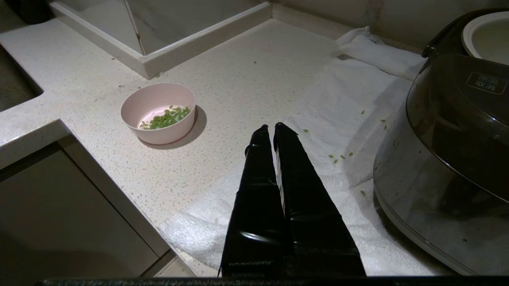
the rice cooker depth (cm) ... 19.2
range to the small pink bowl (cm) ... 45.3
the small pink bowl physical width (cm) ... 12.0
